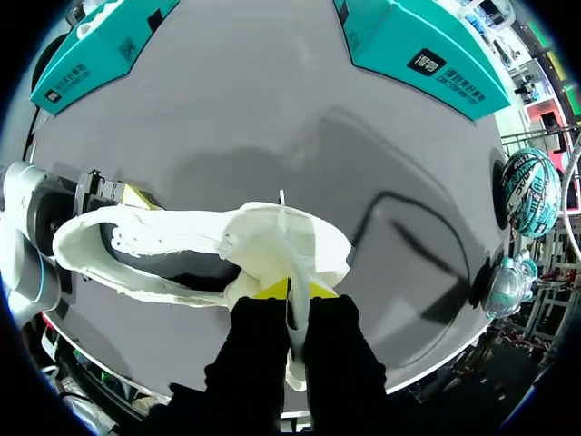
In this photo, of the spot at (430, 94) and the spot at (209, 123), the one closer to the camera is the spot at (209, 123).
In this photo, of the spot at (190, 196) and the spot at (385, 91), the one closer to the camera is the spot at (190, 196).
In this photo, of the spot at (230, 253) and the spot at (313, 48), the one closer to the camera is the spot at (230, 253).
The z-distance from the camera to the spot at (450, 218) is 9.9 inches.
